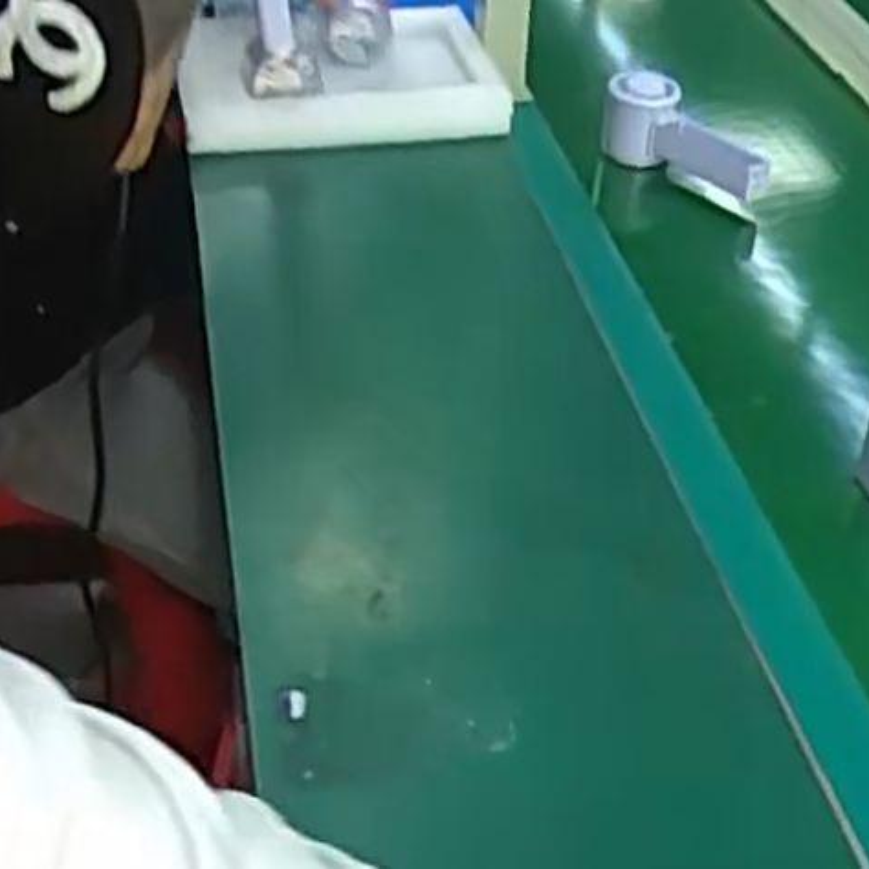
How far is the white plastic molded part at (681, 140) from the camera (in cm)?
108.6
